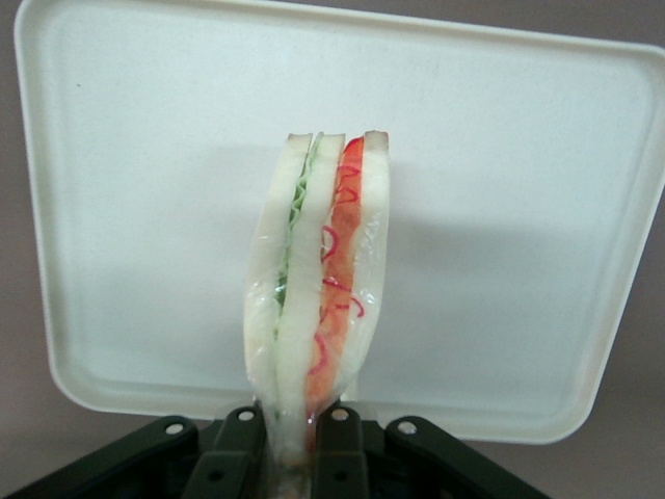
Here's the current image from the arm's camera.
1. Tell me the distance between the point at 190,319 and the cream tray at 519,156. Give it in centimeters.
Approximately 24 centimeters.
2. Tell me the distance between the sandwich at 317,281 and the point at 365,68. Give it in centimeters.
Approximately 15 centimeters.
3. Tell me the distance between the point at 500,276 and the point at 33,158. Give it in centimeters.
Approximately 30 centimeters.
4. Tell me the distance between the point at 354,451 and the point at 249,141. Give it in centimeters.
Approximately 20 centimeters.
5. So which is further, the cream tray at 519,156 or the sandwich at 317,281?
The cream tray, by depth.
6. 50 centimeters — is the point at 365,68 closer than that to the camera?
Yes.
